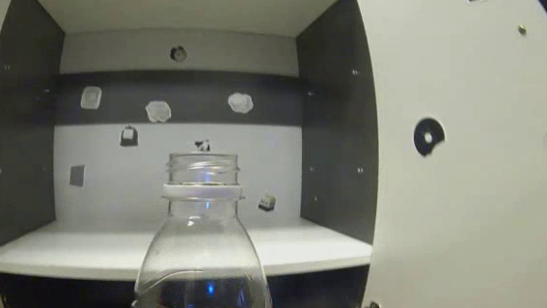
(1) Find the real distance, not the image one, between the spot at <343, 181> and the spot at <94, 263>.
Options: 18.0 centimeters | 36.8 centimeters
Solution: 36.8 centimeters
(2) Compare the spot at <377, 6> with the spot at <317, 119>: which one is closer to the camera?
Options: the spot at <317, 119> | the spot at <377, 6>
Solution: the spot at <377, 6>
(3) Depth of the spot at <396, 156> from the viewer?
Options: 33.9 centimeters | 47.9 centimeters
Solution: 33.9 centimeters
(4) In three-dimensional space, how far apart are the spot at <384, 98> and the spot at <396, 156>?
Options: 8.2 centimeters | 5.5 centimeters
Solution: 8.2 centimeters
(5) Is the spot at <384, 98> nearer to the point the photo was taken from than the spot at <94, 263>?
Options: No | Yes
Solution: No
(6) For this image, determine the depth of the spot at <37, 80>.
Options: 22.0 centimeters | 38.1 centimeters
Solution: 38.1 centimeters
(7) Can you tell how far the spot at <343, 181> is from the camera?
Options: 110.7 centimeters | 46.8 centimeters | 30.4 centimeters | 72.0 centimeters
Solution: 46.8 centimeters
